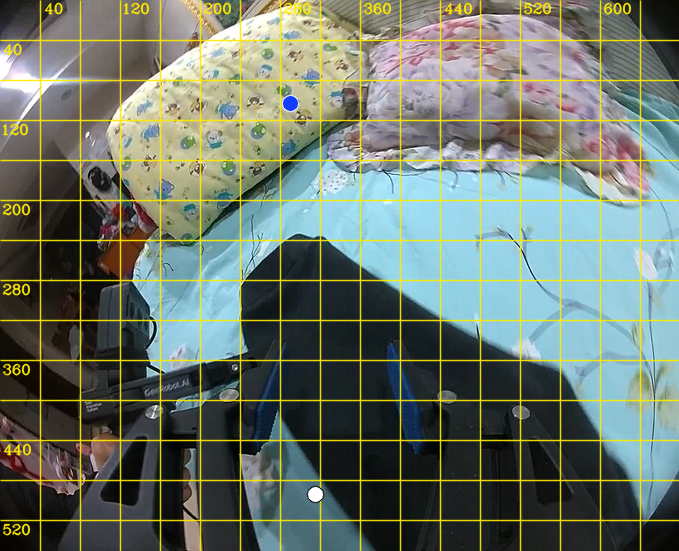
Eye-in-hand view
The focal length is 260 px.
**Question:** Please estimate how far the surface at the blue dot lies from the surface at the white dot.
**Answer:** 50.2 cm

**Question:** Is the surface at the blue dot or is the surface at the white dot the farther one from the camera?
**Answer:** the surface at the blue dot

